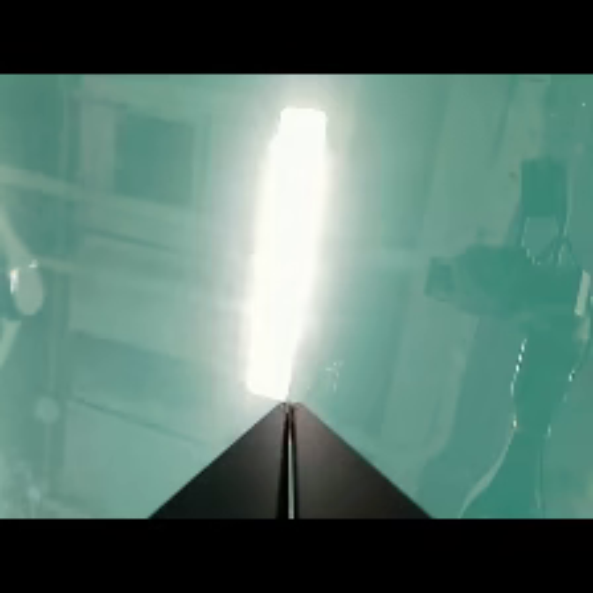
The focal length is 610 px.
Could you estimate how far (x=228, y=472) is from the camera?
0.12m

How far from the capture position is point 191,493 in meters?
0.11

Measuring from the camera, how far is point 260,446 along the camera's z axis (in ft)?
0.44

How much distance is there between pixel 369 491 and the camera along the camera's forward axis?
0.11 meters

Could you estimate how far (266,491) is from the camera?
4.64 inches

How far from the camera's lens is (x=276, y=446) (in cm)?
13.5

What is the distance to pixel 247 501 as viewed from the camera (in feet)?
0.36

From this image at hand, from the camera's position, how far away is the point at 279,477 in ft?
0.44

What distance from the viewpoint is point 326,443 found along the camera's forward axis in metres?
0.14
